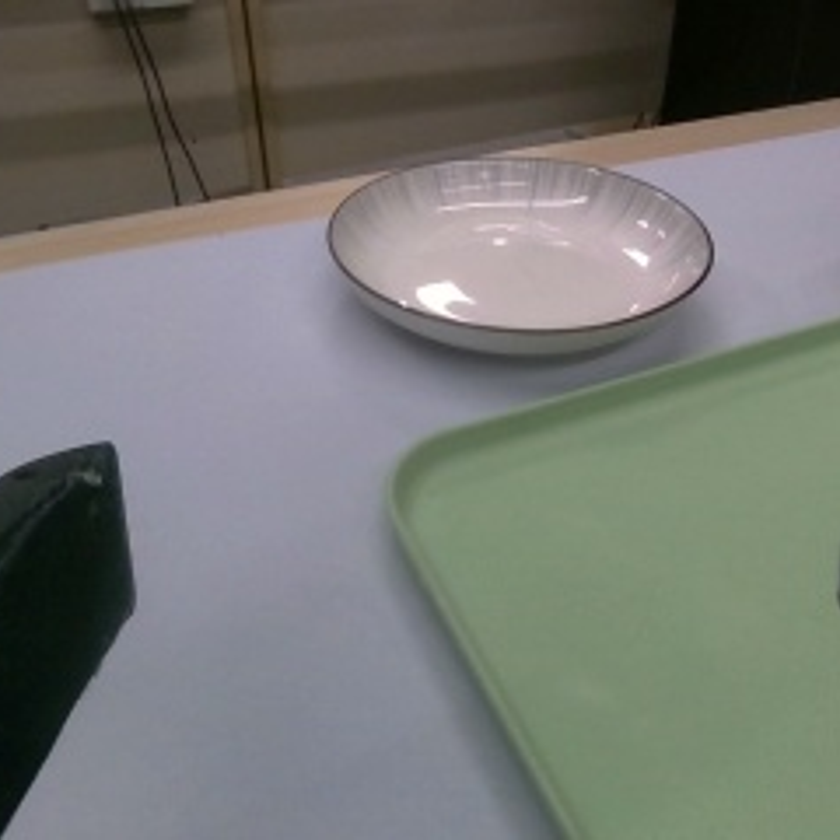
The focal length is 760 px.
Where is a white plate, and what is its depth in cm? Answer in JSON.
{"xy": [519, 253], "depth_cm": 39.9}
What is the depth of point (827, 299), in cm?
37.3
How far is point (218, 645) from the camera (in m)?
0.22
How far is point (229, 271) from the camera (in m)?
0.40
